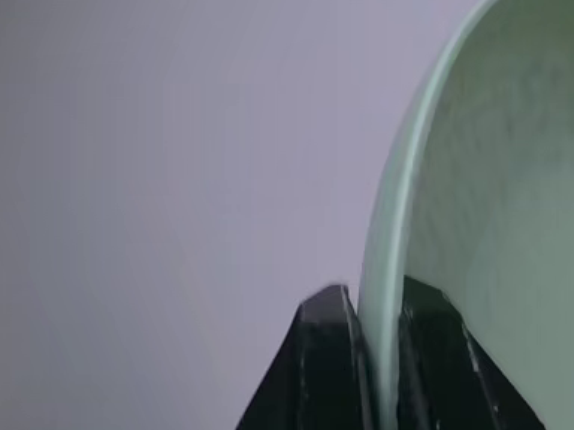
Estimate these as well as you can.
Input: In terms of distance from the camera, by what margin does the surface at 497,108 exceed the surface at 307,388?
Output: The offset in depth of the surface at 497,108 relative to the surface at 307,388 is 0.063 m.
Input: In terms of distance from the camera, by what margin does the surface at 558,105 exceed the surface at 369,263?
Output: The offset in depth of the surface at 558,105 relative to the surface at 369,263 is 0.061 m.
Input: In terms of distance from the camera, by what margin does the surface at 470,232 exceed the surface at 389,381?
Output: The offset in depth of the surface at 470,232 relative to the surface at 389,381 is 0.048 m.
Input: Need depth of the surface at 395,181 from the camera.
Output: The distance between the lens and the surface at 395,181 is 0.081 m.
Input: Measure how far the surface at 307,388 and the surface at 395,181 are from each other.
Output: The distance of the surface at 307,388 from the surface at 395,181 is about 0.032 m.
